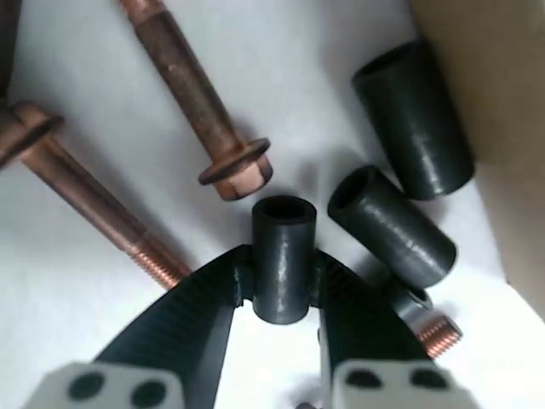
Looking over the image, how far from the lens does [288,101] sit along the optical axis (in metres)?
0.100

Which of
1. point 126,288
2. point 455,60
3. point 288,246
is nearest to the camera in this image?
point 455,60

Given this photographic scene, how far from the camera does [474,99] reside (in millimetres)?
78

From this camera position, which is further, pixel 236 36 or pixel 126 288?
pixel 126 288

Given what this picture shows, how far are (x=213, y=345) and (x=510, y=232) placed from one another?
0.264 feet

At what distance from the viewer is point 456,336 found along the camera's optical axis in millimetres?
125

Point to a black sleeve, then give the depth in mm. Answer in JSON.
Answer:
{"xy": [284, 239], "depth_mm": 101}

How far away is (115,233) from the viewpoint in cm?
10.7

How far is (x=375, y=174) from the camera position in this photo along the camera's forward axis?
0.097 meters

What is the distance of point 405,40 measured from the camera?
0.304 ft

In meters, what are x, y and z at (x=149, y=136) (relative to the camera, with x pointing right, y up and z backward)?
(-0.036, 0.019, -0.105)

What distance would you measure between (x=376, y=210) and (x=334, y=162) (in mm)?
20

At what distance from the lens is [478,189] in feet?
0.352

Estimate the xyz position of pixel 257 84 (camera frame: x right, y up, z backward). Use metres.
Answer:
(-0.006, 0.031, -0.099)

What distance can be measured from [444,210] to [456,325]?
0.043 metres

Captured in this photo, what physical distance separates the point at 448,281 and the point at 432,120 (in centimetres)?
6.2

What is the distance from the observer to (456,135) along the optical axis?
0.088m

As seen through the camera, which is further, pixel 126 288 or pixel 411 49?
pixel 126 288
